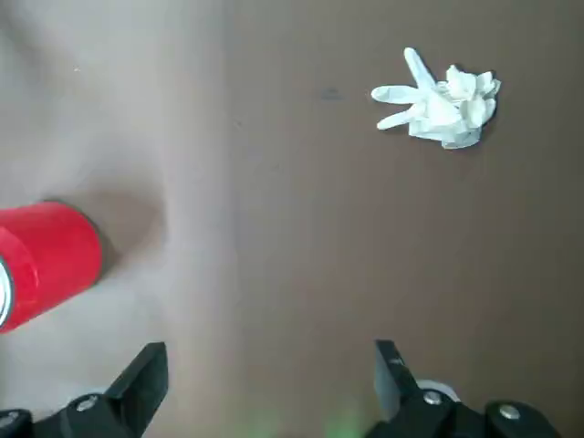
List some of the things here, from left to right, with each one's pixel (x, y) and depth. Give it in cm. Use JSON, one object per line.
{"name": "red can", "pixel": [50, 253], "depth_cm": 52.9}
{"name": "white glove", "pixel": [453, 112], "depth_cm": 57.2}

